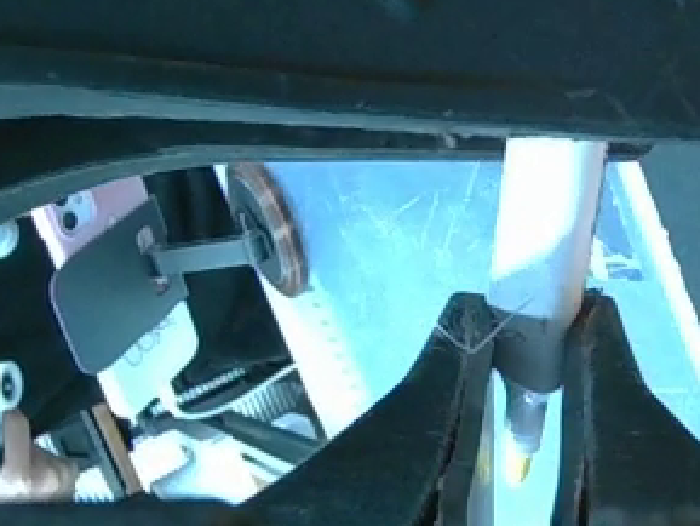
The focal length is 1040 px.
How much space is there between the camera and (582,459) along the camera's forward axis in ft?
0.284

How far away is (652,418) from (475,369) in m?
0.022

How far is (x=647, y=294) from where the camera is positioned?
326 millimetres

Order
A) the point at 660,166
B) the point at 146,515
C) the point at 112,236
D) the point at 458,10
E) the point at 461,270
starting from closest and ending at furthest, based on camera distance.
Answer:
1. the point at 146,515
2. the point at 458,10
3. the point at 660,166
4. the point at 461,270
5. the point at 112,236

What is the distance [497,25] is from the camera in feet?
0.322

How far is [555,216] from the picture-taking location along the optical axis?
12.3 cm

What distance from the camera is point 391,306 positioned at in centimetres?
54.3

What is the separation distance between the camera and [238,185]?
641mm

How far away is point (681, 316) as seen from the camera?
314 mm

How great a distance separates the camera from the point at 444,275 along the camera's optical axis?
469mm

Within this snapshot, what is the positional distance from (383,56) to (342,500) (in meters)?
0.041

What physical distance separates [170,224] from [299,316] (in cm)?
9.8

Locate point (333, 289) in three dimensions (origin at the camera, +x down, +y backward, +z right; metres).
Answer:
(0.015, -0.616, -0.006)

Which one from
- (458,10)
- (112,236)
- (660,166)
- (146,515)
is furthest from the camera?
(112,236)

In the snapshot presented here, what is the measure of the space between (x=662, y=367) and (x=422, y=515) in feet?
0.927

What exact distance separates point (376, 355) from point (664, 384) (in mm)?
270

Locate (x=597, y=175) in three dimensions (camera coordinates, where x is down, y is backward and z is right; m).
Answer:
(-0.010, -0.121, 0.029)

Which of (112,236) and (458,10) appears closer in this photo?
(458,10)

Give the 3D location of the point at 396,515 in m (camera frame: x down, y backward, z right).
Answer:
(0.017, -0.075, 0.004)

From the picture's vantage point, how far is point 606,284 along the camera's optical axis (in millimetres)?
346

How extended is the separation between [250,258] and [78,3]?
0.546 m

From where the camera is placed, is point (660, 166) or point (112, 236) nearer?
point (660, 166)
